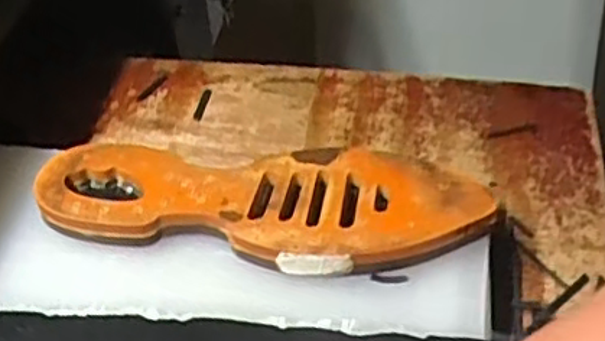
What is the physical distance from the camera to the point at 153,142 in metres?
0.689

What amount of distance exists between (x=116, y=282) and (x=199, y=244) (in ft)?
0.200

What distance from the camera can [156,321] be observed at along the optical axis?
0.494 meters

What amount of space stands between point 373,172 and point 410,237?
0.206 feet

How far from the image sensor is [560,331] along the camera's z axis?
39.6 cm

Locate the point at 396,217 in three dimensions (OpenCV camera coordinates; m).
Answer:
(0.059, 0.030, 0.528)

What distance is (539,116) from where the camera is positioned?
26.85 inches

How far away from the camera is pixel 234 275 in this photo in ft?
1.696

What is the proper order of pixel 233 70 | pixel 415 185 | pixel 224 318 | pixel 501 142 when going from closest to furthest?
1. pixel 224 318
2. pixel 415 185
3. pixel 501 142
4. pixel 233 70

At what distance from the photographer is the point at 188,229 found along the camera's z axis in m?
0.539

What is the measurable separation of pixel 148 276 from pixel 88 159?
0.114 meters

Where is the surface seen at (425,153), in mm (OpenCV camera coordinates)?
(96, -13, 664)

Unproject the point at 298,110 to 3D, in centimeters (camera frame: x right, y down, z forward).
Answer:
(-0.4, -5.1, 71.0)

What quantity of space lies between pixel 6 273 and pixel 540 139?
41.3 cm

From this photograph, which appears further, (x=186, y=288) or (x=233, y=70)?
(x=233, y=70)

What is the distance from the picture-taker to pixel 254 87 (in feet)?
2.404

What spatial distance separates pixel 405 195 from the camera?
0.541 metres

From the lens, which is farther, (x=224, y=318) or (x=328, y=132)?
(x=328, y=132)

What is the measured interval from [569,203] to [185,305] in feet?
0.965

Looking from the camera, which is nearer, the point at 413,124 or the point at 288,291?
the point at 288,291

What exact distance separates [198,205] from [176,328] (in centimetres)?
8.6

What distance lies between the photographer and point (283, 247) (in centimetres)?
50.9

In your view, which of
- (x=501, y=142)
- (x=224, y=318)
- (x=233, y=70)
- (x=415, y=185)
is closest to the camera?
(x=224, y=318)
